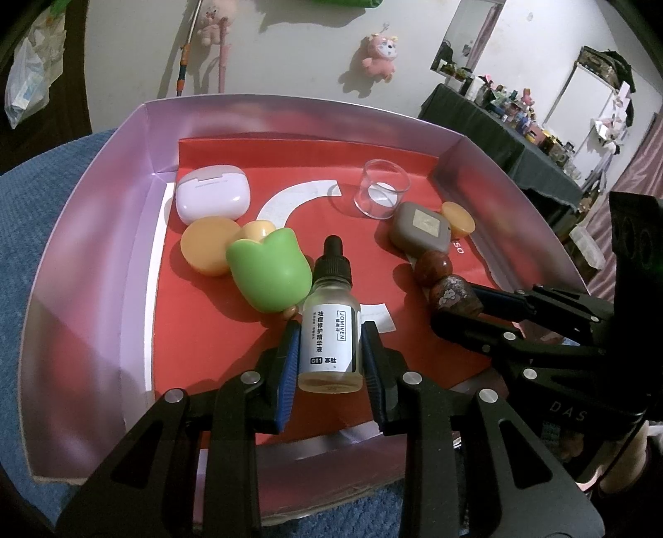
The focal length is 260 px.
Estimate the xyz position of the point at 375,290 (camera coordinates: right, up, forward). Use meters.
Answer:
(0.030, -0.017, 0.162)

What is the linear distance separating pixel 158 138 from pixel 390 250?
20.4 cm

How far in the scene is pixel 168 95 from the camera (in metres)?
0.826

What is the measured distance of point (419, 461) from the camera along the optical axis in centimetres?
4.5

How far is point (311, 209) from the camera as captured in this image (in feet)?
0.627

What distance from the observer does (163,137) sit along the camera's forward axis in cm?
15.3

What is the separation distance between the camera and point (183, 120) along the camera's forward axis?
5.91 inches

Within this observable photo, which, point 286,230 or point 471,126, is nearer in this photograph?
point 286,230

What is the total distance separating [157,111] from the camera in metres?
0.133

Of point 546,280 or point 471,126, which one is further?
point 471,126

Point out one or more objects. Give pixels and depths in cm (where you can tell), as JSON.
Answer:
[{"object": "white earbud case", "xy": [211, 198], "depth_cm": 14.3}, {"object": "pink-walled box", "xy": [103, 231]}, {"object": "dark cluttered table", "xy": [518, 136]}, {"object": "clear dropper bottle", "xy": [330, 331]}, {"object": "green tulip-shaped case", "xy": [267, 273], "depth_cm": 11.3}]

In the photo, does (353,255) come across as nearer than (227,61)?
Yes

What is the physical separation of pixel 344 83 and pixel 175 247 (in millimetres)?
1269

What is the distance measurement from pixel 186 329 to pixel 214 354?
0.020m

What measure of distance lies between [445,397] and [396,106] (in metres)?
1.489

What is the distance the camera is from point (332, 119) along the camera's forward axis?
19.1cm

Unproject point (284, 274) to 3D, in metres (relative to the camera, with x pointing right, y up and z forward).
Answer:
(-0.020, -0.005, 0.117)

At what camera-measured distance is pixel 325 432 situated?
0.333 ft
